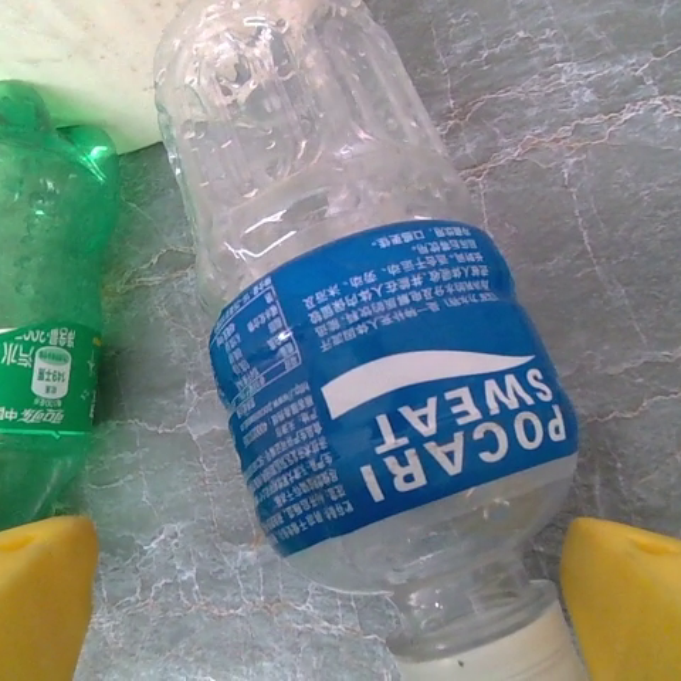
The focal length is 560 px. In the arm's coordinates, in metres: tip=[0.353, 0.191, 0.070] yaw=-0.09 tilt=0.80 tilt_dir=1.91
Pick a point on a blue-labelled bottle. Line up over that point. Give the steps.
Blue-labelled bottle: at (395, 397)
Going straight down, the gripper lands at: (331, 544)
Error right in the image: about 0.016 m
Error up in the image: about 0.023 m
Image right, in the arm's axes = (cos(yaw), sin(yaw)) = (cos(-0.09), sin(-0.09)) = (0.996, -0.090)
Image up, in the arm's axes = (-sin(yaw), cos(yaw)) = (0.090, 0.996)
Move = error right * image right + error up * image up = 0.016 * (0.996, -0.090) + 0.023 * (0.090, 0.996) = (0.018, 0.021) m
Target = tip + move = (0.353, 0.191) + (0.018, 0.021) = (0.371, 0.212) m
Length of the move = sqrt(0.018^2 + 0.021^2) = 0.028 m
Already lined up (within 0.02 m)? 0.028 >= 0.02, so no
